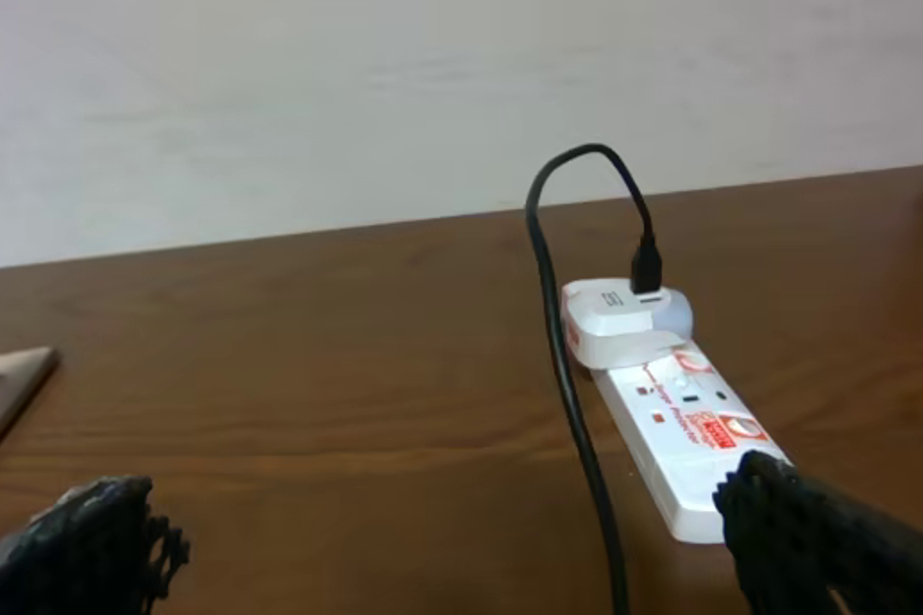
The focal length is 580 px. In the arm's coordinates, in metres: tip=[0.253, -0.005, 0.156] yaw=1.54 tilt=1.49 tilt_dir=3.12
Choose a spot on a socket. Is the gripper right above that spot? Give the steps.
Socket: pixel (685, 428)
Spot straight below the gripper: below the picture
Error right in the picture: about 0.121 m
Error up in the picture: about 0.161 m
Picture right, in the arm's axes = (cos(yaw), sin(yaw)) = (cos(1.54), sin(1.54)) = (0.031, 1.000)
Picture up, in the arm's axes = (-sin(yaw), cos(yaw)) = (-1.000, 0.031)
Move = error right * picture right + error up * picture up = 0.121 * (0.031, 1.000) + 0.161 * (-1.000, 0.031) = (-0.157, 0.126) m
Goal = tip + move = (0.253, -0.005) + (-0.157, 0.126) = (0.096, 0.121) m
Distance to move = sqrt((-0.157)^2 + 0.126^2) = 0.201 m
Lined up (within 0.02 m)? 0.201 >= 0.02, so no
